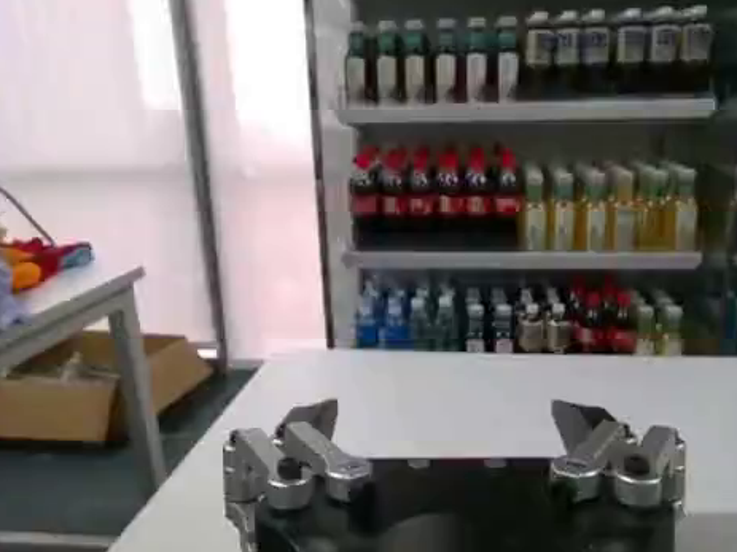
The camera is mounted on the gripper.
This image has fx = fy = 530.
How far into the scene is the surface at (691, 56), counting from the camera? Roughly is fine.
The z-distance from the camera to the surface at (691, 56) is 1.2 metres.
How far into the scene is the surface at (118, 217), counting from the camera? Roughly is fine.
The z-distance from the camera to the surface at (118, 217) is 2.2 metres.
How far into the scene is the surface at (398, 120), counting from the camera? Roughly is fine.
The z-distance from the camera to the surface at (398, 120) is 1.3 metres.
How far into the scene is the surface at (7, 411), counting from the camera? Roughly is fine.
The z-distance from the camera to the surface at (7, 411) is 2.0 metres.
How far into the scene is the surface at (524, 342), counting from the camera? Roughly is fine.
The z-distance from the camera to the surface at (524, 342) is 1.3 metres.
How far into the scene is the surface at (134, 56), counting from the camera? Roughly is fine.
The z-distance from the camera to the surface at (134, 56) is 2.0 metres.
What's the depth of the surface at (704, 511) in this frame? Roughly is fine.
Along the camera's viewing axis, the surface at (704, 511) is 0.3 metres out.
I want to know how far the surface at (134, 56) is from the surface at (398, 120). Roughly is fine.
The estimated distance from the surface at (398, 120) to the surface at (134, 56) is 1.2 metres.
